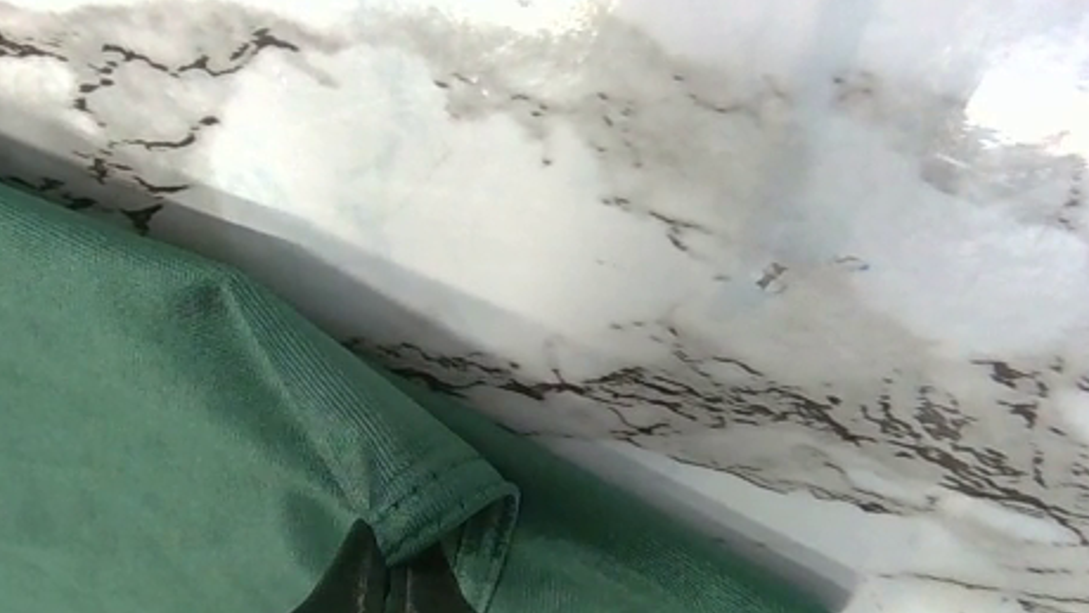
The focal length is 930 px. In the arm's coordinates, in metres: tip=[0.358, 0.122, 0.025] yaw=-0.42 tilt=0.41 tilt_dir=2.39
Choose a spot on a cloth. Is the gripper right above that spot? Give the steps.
Cloth: at (5, 448)
Where the gripper would land: (422, 496)
Gap right in the image ≈ -0.083 m
Gap up in the image ≈ -0.010 m (measured parallel to the ground, though from here the point appears above the landing spot)
Image right, in the arm's axes = (cos(yaw), sin(yaw)) = (cos(-0.42), sin(-0.42)) = (0.913, -0.408)
Image up, in the arm's axes = (-sin(yaw), cos(yaw)) = (0.408, 0.913)
Move = gap right * image right + gap up * image up = -0.083 * (0.913, -0.408) + (-0.010) * (0.408, 0.913) = (-0.080, 0.025) m
Target = tip + move = (0.358, 0.122) + (-0.080, 0.025) = (0.278, 0.147) m
Distance to move = sqrt((-0.080)^2 + 0.025^2) = 0.084 m
Lined up (within 0.02 m)? 0.084 >= 0.02, so no
